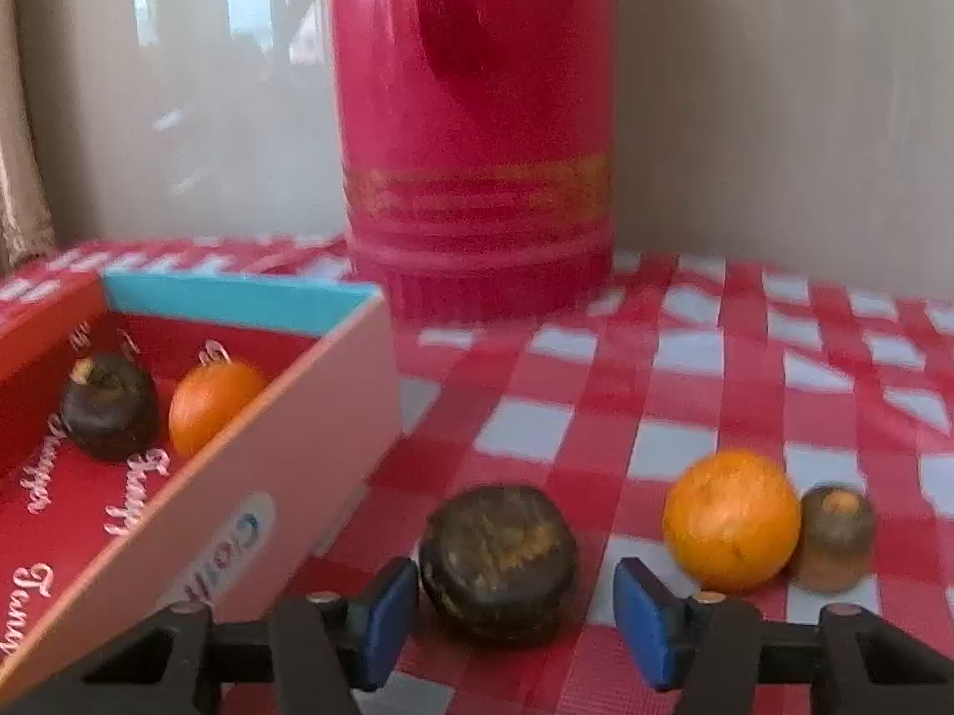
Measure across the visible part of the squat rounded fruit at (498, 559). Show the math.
Physical span ≈ 4.2 cm
Edges: (498, 483), (498, 645)
Span in the image = 645 - 483 = 162 px
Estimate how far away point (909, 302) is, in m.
0.324
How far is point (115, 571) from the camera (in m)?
0.100
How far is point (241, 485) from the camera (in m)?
0.137
